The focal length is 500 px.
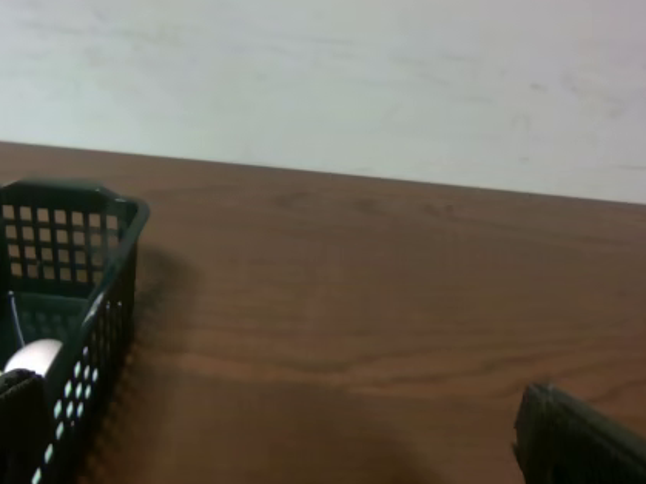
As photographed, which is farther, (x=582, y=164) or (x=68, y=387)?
(x=582, y=164)

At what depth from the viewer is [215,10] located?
0.51 metres

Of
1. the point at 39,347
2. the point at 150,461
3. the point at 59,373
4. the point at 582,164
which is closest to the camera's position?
the point at 59,373

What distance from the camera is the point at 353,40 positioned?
535 millimetres

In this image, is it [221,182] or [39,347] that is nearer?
[39,347]

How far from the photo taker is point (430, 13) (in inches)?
20.69

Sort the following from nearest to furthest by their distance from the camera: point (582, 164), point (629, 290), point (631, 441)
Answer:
point (631, 441), point (629, 290), point (582, 164)

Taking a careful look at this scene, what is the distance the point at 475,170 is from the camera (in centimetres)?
63.0

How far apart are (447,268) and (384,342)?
0.13m

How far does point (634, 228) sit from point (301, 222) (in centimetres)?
38.6

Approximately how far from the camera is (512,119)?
0.60 metres

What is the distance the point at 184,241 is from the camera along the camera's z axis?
45.0 cm

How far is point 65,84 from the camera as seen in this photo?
1.778ft

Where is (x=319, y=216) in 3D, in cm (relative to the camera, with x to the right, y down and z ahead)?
(-0.4, -2.7, 52.5)

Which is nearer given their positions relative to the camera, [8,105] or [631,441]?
[631,441]

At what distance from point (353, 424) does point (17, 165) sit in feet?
1.55

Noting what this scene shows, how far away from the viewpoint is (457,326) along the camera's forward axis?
0.40m

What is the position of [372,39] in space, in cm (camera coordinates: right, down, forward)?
(5.2, -21.6, 53.6)

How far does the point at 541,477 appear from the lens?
0.09m

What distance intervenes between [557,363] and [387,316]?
0.12 meters

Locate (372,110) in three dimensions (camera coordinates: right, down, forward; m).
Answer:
(0.056, -0.151, 0.579)

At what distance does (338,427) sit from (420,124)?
1.297 feet

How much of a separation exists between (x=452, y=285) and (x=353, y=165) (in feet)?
0.75
